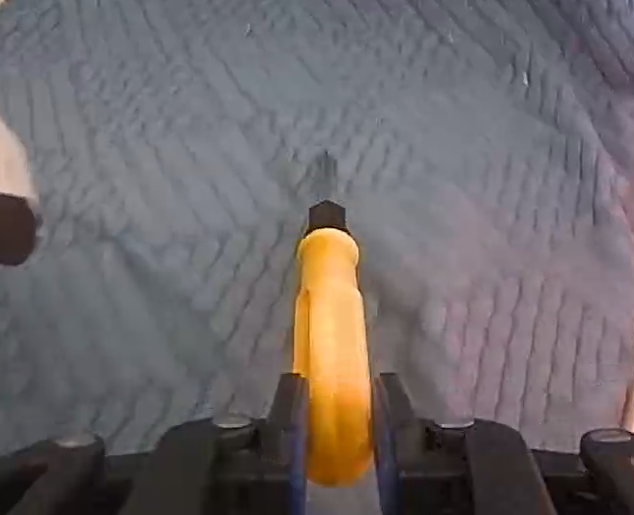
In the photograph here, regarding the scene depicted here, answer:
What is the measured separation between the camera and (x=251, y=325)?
281 mm

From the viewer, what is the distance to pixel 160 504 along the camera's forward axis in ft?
0.24

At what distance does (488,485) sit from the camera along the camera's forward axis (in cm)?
8.0

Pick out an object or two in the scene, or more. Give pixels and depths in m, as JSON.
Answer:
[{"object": "yellow-handled screwdriver", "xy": [332, 336], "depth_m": 0.144}]

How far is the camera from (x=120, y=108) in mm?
350

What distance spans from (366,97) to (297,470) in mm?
292

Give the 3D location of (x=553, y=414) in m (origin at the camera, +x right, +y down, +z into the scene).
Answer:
(0.090, 0.061, 0.262)

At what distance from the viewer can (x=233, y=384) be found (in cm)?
26.4

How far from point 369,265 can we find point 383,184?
0.05 m

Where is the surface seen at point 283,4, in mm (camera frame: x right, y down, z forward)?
(-19, -141, 384)

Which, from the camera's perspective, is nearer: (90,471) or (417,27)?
(90,471)

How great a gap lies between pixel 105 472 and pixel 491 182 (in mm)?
278

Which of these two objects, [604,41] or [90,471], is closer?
[90,471]

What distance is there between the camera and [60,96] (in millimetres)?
353

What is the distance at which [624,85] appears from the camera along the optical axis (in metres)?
0.33

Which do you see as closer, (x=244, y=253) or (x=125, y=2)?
(x=244, y=253)

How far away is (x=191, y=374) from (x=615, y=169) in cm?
22.0

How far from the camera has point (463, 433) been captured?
9.7cm
